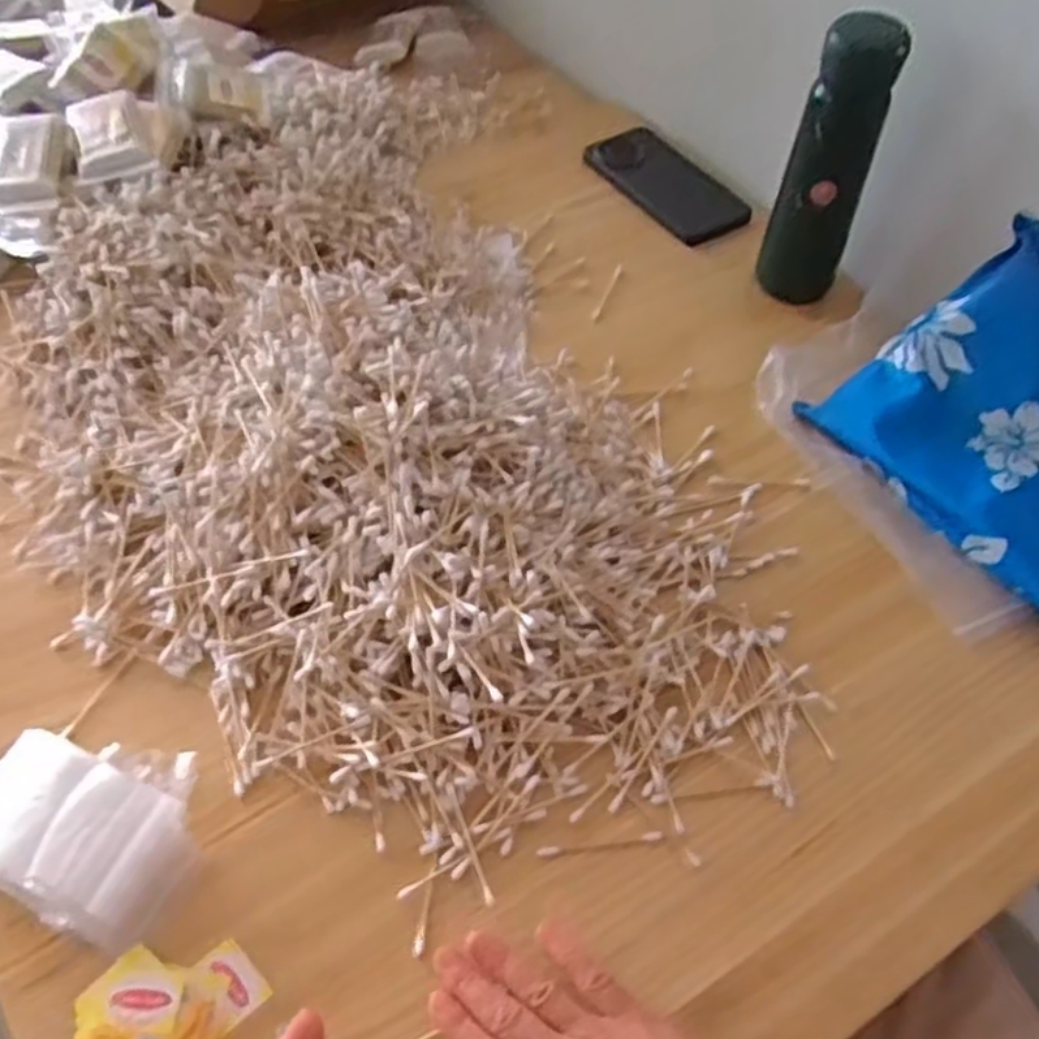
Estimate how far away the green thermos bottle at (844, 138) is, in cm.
64.0
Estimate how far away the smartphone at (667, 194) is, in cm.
76.1
